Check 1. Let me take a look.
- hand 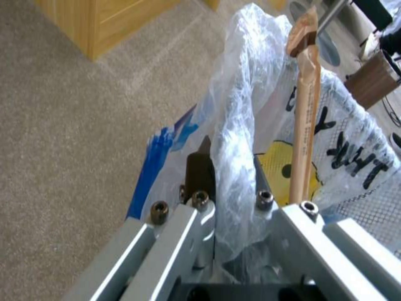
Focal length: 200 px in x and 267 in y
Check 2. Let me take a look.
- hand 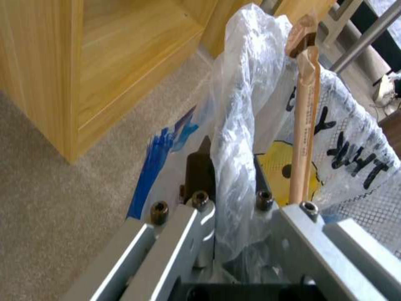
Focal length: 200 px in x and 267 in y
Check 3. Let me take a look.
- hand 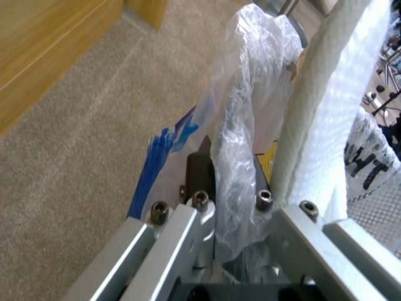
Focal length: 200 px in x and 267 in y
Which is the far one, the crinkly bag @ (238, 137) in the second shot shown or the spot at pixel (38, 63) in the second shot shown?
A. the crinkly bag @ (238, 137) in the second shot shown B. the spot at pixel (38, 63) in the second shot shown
B
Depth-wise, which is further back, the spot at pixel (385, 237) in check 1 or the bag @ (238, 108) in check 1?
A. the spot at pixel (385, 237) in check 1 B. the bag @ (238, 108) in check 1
A
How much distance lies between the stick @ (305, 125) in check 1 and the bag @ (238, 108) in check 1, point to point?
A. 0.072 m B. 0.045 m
A
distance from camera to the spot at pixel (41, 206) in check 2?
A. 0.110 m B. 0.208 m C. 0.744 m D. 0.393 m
D
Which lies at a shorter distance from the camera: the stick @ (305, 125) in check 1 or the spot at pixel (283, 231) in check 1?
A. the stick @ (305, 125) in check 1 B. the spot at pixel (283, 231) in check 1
B
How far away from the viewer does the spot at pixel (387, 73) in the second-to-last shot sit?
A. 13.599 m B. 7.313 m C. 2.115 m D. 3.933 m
C
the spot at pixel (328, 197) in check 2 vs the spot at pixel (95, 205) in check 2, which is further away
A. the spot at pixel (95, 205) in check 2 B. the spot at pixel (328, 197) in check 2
A
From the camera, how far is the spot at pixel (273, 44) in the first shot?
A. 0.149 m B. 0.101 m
A
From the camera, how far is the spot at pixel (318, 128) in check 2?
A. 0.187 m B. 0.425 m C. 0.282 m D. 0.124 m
A
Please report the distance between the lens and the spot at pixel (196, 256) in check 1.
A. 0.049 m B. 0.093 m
B
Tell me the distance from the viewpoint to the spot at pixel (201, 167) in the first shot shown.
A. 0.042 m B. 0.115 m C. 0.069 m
B
